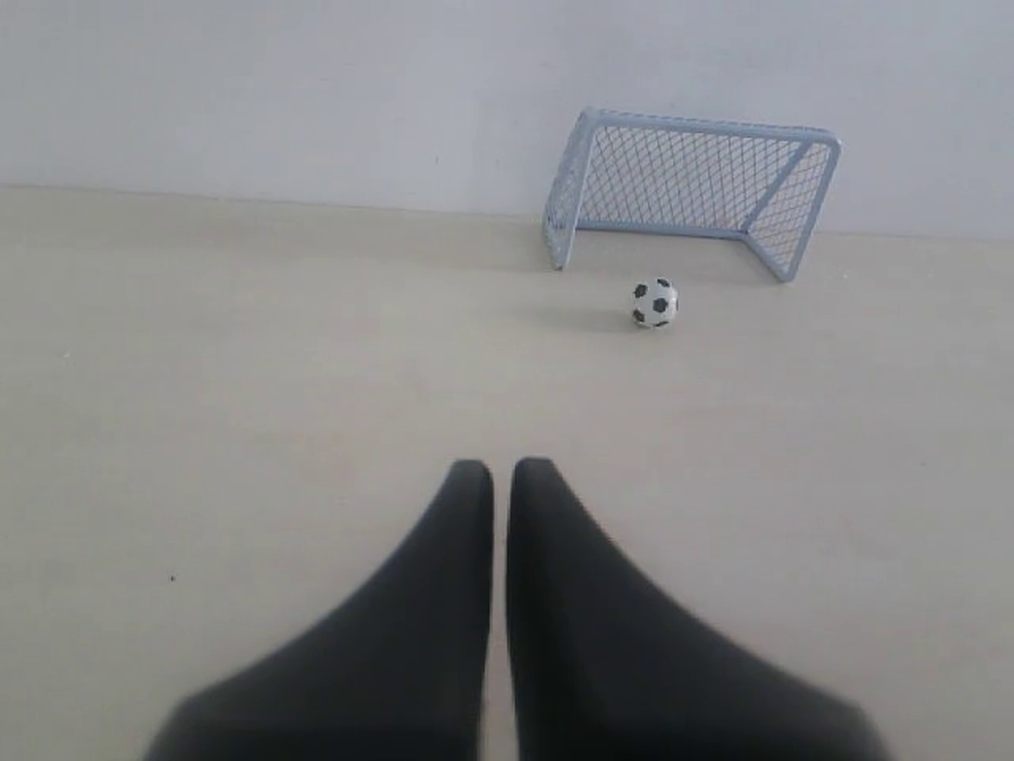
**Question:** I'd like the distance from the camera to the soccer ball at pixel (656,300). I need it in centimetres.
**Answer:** 54.4

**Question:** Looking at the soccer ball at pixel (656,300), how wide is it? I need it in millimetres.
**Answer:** 29

